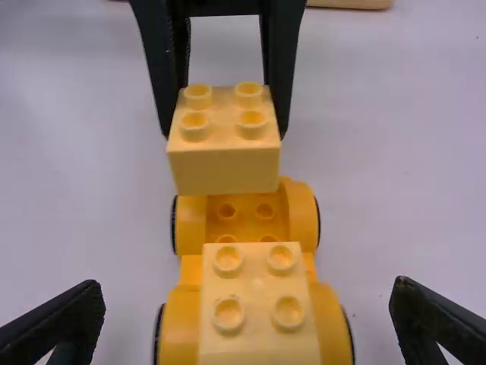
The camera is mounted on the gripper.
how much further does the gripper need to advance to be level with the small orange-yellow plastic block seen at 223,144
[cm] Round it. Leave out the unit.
1

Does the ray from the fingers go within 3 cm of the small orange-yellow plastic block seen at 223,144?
no

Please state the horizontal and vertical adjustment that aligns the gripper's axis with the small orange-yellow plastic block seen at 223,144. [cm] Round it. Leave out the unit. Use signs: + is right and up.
-1, 5

